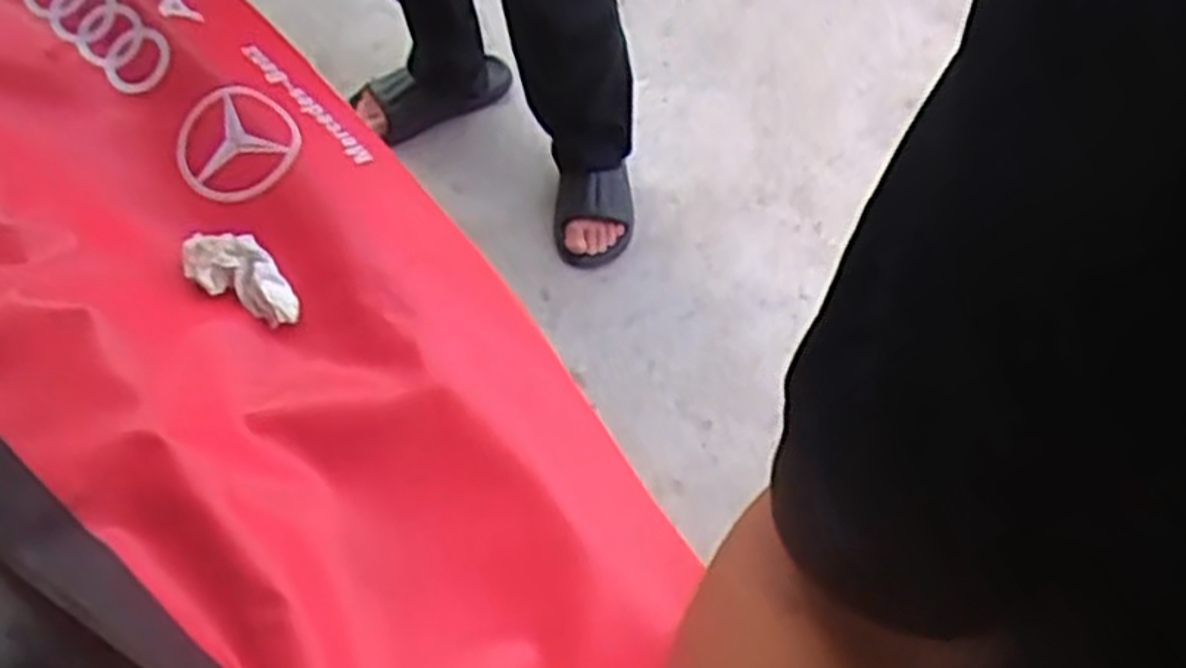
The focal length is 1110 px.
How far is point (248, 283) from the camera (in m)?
0.70
